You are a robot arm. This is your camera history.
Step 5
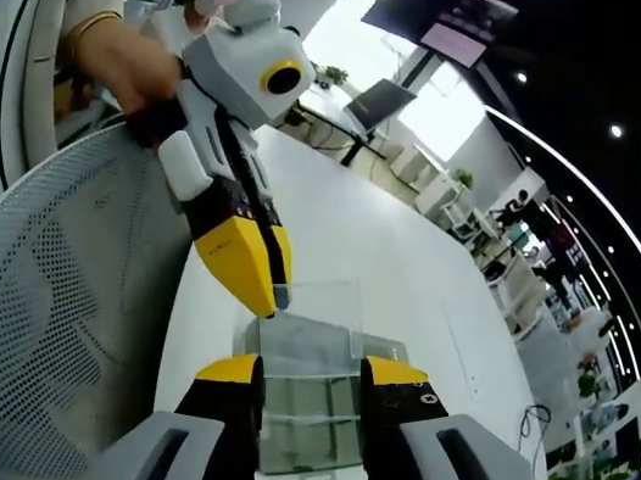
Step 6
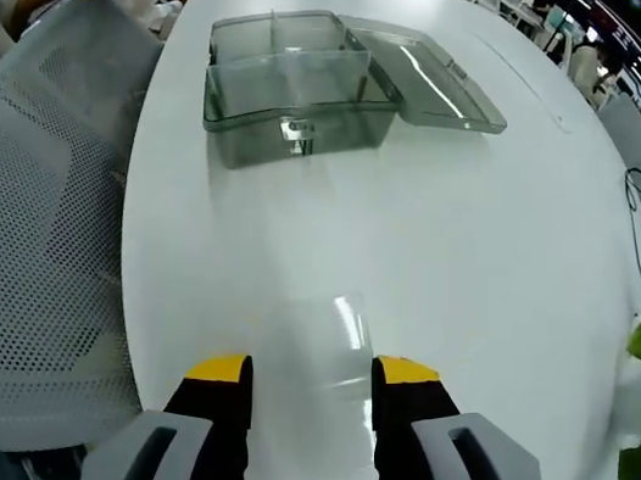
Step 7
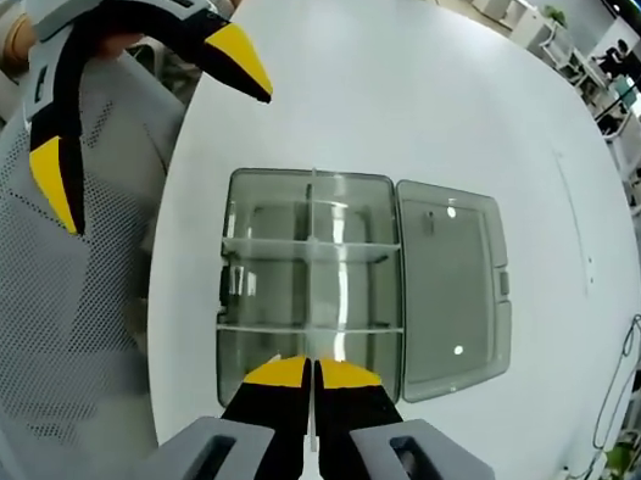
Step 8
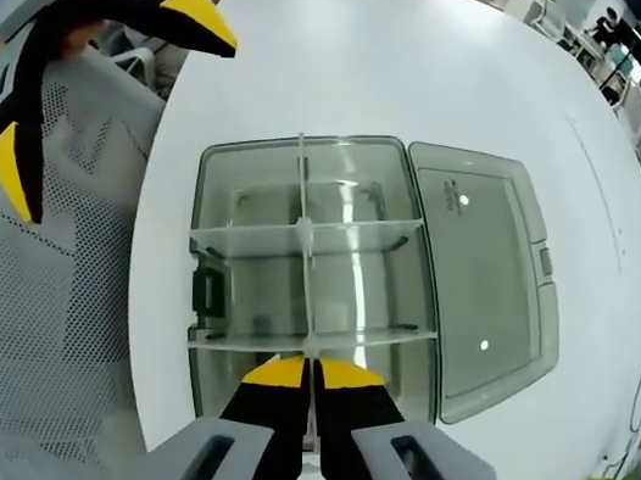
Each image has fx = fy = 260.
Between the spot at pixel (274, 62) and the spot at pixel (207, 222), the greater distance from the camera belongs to the spot at pixel (274, 62).
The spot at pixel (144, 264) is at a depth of 16.0 centimetres.
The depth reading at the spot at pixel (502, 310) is 13.1 centimetres.
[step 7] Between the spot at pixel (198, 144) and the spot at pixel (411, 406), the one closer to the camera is the spot at pixel (411, 406).
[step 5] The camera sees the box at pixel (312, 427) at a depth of 22.6 centimetres.
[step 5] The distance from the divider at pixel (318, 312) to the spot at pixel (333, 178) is 63.9 centimetres.
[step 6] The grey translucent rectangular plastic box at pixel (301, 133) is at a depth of 14.2 centimetres.
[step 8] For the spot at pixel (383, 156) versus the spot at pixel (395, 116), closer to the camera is the spot at pixel (383, 156).
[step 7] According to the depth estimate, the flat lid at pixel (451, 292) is 18.5 centimetres from the camera.
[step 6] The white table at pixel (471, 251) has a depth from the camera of 15.6 centimetres.
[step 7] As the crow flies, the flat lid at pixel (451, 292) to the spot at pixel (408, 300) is 4.2 centimetres.
